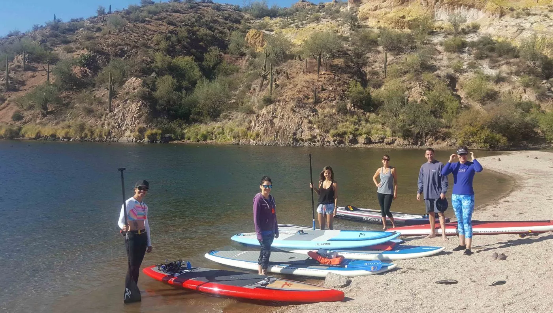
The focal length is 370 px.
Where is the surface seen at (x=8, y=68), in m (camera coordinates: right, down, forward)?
(-45.97, -15.13, 63.56)

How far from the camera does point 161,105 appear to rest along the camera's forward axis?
5088cm

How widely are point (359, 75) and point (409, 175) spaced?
3487 cm

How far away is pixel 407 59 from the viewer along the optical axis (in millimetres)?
51406

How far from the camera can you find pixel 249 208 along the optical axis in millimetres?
13289

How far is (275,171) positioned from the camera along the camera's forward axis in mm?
22266

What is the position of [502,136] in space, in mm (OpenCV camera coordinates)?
(22231, -1942, 36375)

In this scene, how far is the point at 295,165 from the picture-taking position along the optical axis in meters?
25.2

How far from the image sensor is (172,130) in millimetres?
47906

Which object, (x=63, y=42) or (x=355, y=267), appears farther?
(x=63, y=42)

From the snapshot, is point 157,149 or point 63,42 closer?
point 157,149

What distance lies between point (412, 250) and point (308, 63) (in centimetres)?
4935

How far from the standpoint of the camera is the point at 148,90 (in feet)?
172

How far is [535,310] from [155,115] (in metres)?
49.8

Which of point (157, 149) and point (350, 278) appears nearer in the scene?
point (350, 278)

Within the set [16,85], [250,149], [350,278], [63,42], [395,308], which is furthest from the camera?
[63,42]

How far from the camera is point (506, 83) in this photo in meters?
45.0

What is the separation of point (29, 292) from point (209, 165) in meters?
18.8

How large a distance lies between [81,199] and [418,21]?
205 ft

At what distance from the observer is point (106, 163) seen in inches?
1038

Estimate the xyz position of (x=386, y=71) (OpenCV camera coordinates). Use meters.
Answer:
(15.50, -12.06, 52.31)

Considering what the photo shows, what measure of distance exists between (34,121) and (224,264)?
53926 mm

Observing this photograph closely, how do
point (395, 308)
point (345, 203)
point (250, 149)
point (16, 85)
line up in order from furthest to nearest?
point (16, 85)
point (250, 149)
point (345, 203)
point (395, 308)
